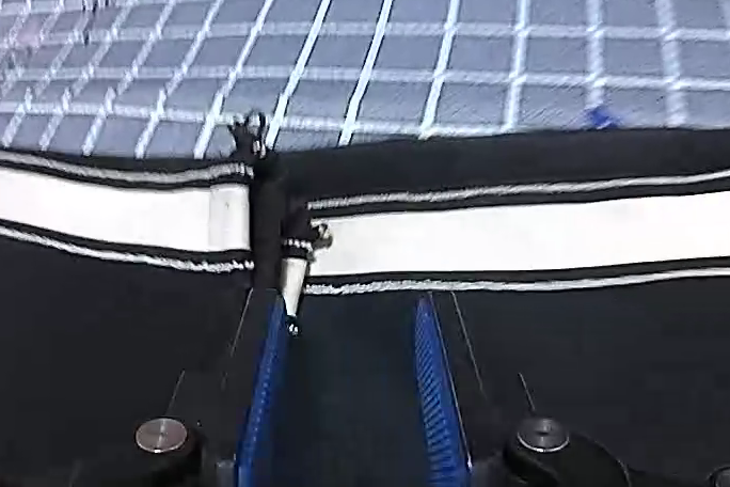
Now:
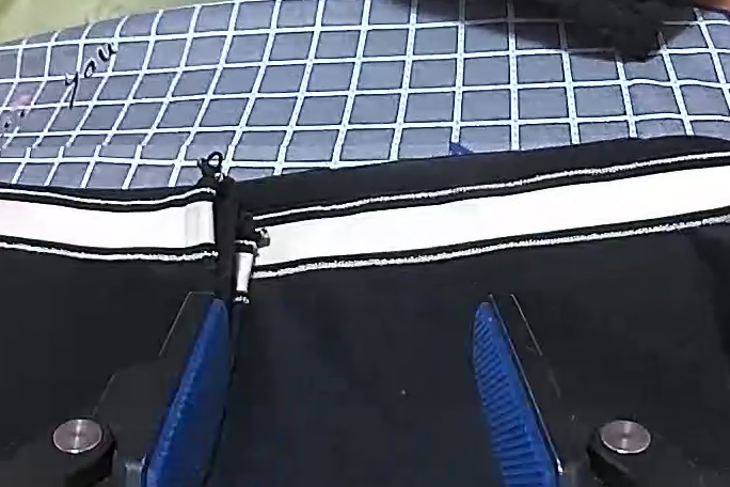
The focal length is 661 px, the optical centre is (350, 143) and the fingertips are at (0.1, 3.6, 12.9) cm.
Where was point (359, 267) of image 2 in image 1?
[463, 291]
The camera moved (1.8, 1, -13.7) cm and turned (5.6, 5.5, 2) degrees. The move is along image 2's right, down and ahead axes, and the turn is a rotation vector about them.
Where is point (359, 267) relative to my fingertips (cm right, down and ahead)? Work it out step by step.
Match in image 1: (463, 291)
Lens distortion: small
Corrected for the turn = (463, 291) rotated by (-5.6, -5.5, -2) degrees = (407, 355)
Shift in y = 355 - 267 = 88 px
Pixels from centre = 355 - 143 = 212 px
Depth = (focal length * move down - pixels from centre * move ahead) / shift = (661 * 1 - 212 * (-13.7)) / 88 = (661 - (-2904.4)) / 88 = 3565.4 / 88 = 40.5 cm
Right of the camera = (x - centre x) * depth / focal length = (359 - 350) * 40.5 / 661 = 0.6 cm
Down from the camera = (y - centre y) * depth / focal length = (267 - 143) * 40.5 / 661 = 7.6 cm
From the fingertips = (right, down, depth) - fingertips = (0.6, 7.6, 40.5) - (0.1, 3.6, 12.9) = (0.5, 4.0, 27.6) cm
Between the fingers? no
